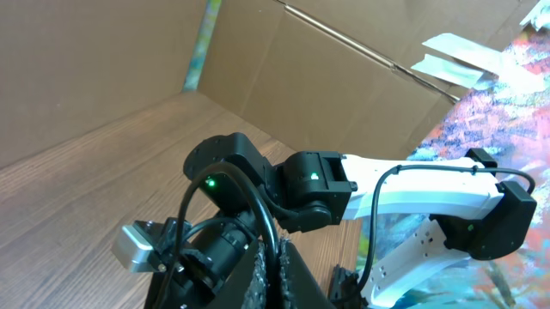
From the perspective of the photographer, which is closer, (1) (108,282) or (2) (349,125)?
(1) (108,282)

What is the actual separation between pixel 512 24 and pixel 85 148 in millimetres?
1135

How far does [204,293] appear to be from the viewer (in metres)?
0.275

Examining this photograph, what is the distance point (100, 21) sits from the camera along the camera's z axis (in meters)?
0.595

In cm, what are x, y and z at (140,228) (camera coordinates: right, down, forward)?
(-11.8, 6.5, 24.3)

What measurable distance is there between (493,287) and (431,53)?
0.947 meters

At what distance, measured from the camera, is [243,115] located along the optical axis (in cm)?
110.2

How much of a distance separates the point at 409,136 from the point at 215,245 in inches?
32.43

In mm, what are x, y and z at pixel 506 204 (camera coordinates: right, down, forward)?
(267, 58, 320)

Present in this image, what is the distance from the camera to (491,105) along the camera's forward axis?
0.818 m

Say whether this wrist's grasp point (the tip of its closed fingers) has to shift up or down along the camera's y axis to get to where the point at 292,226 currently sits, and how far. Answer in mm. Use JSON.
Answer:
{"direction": "down", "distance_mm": 42}

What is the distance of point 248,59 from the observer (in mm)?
996

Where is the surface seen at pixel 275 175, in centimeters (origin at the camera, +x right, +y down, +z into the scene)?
(0.0, 2.5, 33.0)

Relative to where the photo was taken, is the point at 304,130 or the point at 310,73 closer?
the point at 310,73

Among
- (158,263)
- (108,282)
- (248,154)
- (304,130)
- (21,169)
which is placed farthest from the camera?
(304,130)

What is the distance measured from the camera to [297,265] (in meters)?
0.073

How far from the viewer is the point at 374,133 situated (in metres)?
0.956

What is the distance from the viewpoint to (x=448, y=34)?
0.767m

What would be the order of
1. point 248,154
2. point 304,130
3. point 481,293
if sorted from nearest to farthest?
point 248,154 → point 304,130 → point 481,293

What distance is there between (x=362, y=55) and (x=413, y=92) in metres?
0.196

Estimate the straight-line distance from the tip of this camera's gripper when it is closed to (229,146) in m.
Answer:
0.191

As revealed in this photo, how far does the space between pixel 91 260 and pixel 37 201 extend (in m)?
0.175

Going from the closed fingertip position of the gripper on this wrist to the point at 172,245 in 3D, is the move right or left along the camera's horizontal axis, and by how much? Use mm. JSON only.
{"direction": "left", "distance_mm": 90}

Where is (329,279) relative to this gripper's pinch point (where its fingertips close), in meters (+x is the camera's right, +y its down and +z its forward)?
(0.137, 0.282, 0.609)

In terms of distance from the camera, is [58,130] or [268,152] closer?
[58,130]

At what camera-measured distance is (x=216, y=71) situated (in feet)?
3.484

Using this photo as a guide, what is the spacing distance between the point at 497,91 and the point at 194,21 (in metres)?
0.941
